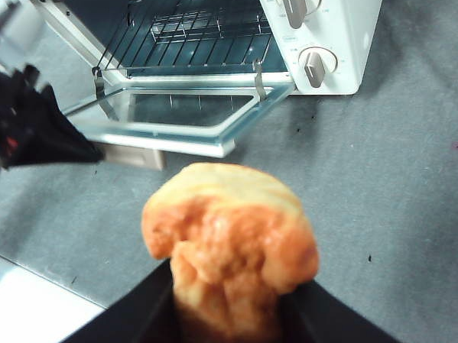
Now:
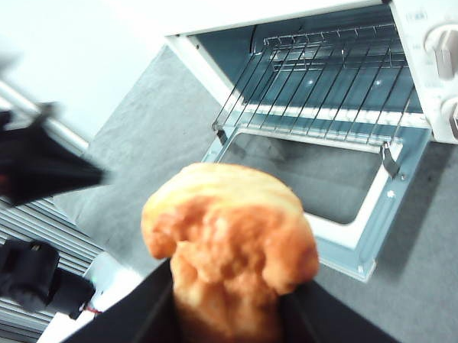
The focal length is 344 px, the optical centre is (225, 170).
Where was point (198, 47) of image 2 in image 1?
[68, 14]
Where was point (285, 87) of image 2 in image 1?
[168, 58]
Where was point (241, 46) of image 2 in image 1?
[117, 16]
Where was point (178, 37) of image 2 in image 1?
[43, 1]
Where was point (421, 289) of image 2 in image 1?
hidden
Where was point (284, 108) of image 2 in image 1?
[168, 77]
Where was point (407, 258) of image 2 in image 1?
hidden
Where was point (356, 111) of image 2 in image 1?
[233, 74]
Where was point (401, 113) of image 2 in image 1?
[269, 70]
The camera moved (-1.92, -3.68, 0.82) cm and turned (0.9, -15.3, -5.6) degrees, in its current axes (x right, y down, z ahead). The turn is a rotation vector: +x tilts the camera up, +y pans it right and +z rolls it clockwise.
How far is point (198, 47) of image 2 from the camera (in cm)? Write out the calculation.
In image 1: (68, 14)
Lens distortion: small
Corrected for the turn = (68, 14) rotated by (-0.9, 15.3, 5.6) degrees = (184, 22)
Disparity in y = 22 - 47 = -25 px
Pixels from centre = 22 - 170 = -148 px
Depth = (focal length * move down - pixels from centre * move ahead) / disparity = (344 * (-3.68) - (-148) * 0.82) / (-25) = (-1265.92 - (-121.36)) / (-25) = -1144.56 / (-25) = 45.8 cm
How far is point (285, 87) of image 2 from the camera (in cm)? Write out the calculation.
In image 1: (168, 58)
Lens distortion: small
Corrected for the turn = (168, 58) rotated by (-0.9, 15.3, 5.6) degrees = (271, 64)
Disparity in y = 64 - 87 = -23 px
Pixels from centre = 64 - 170 = -106 px
Depth = (focal length * move down - pixels from centre * move ahead) / disparity = (344 * (-3.68) - (-106) * 0.82) / (-23) = (-1265.92 - (-86.92)) / (-23) = -1179 / (-23) = 51.3 cm
